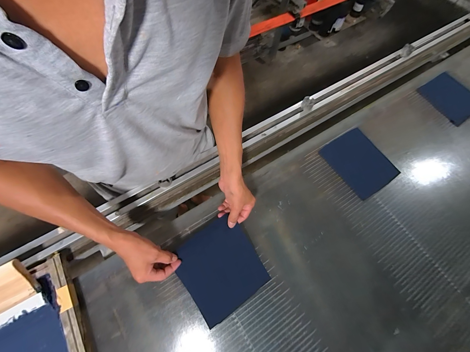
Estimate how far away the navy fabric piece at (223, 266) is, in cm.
50.3
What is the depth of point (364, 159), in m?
0.654
